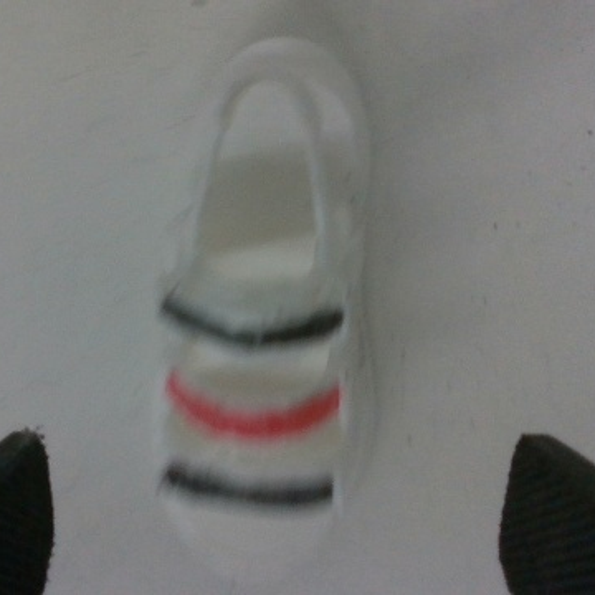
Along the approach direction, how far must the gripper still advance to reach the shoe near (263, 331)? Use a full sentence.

The remaining forward travel before the fingers are even with the shoe near (263, 331) is 6.5 cm.

